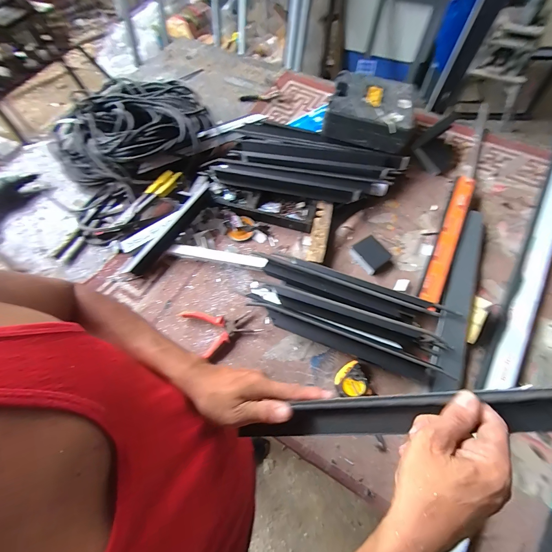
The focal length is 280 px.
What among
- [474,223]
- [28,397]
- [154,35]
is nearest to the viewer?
[28,397]

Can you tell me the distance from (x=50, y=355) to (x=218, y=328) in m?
0.47

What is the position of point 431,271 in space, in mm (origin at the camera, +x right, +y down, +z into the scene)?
(387, -10, 687)

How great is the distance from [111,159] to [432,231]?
922 mm

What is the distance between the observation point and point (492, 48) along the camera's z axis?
4.230 ft

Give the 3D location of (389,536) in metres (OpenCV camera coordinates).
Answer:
(0.088, 0.203, 0.215)

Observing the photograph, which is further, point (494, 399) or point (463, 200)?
point (463, 200)

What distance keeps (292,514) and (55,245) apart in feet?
4.01

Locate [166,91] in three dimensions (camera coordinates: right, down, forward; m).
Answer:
(-0.343, -0.580, 0.864)

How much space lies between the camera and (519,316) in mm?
625

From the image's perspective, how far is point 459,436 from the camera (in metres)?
0.25

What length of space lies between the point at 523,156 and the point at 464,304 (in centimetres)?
59.8

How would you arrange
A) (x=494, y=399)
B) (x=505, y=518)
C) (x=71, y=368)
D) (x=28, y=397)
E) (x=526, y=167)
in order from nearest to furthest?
(x=28, y=397)
(x=71, y=368)
(x=494, y=399)
(x=505, y=518)
(x=526, y=167)

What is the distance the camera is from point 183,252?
0.73m

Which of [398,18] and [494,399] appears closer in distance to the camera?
[494,399]

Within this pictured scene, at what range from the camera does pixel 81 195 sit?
2.745ft

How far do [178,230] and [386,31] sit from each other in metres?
1.85

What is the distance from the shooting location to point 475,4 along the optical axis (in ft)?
4.54

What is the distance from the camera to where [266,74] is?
3.425 ft

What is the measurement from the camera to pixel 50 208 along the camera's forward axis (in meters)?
0.79

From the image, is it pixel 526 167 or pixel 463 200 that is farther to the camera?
pixel 526 167

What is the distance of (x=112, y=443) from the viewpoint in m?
0.20

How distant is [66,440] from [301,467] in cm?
115.6
